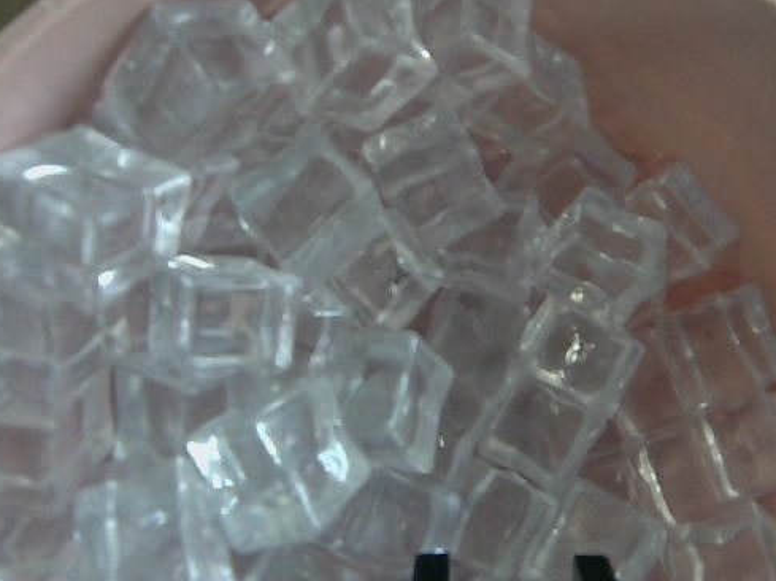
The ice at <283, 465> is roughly 0.027 meters across.
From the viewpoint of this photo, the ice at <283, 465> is 0.142 meters away.
